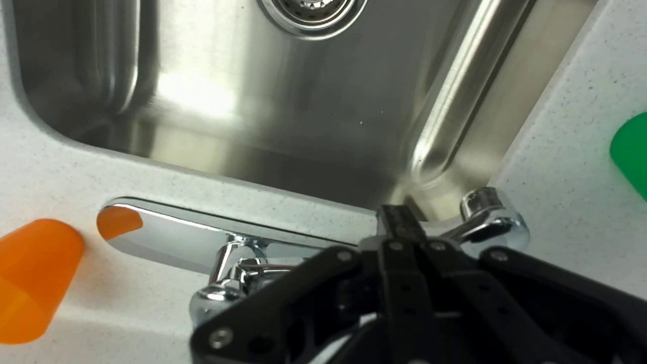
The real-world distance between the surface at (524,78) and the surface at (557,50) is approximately four centimetres.
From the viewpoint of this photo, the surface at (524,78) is thirty-two centimetres away.
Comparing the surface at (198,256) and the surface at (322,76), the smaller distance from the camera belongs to the surface at (198,256).
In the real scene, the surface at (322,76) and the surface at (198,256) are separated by twenty-three centimetres, point to point.
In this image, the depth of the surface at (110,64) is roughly thirty-eight centimetres.
